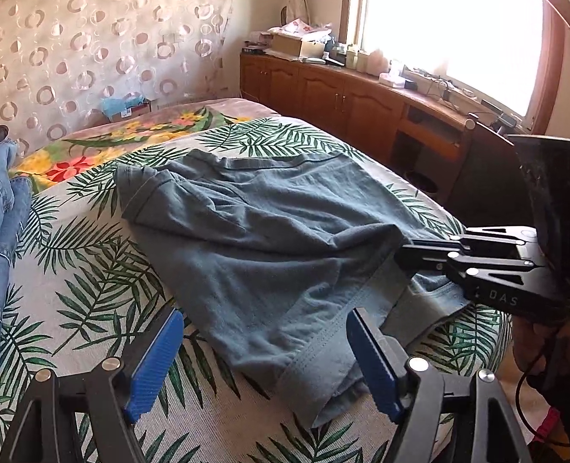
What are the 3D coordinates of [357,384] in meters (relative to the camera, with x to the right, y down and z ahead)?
(0.046, 0.092, 0.135)

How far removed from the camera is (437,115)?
953 millimetres

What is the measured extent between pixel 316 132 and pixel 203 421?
424mm

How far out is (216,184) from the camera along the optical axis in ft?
0.854

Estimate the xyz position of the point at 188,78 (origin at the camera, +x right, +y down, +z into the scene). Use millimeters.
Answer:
(-709, -1191, 1647)

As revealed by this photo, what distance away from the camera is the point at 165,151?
0.330 m

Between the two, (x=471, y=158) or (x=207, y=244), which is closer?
(x=207, y=244)

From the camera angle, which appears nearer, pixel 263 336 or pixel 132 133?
pixel 263 336

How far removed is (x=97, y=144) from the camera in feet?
2.939

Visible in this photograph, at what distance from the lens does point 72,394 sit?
4.7cm

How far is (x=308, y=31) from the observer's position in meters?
1.493

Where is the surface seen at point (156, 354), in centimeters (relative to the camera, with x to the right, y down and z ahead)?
(-4.5, 4.3, 7.6)

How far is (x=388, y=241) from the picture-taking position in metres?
0.196

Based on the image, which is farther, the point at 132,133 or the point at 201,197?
the point at 132,133

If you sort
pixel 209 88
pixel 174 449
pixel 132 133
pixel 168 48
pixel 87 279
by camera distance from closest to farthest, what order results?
pixel 174 449 < pixel 87 279 < pixel 132 133 < pixel 168 48 < pixel 209 88

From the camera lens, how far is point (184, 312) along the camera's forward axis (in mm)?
164

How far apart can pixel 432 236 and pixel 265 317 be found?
0.632 feet

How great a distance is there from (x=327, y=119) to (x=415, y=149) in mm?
560

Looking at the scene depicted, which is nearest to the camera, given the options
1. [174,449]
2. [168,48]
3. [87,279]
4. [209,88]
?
[174,449]

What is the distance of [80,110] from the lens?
1.270 meters

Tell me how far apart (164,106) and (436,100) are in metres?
1.845

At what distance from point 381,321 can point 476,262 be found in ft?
0.258

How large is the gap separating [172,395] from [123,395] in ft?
0.280
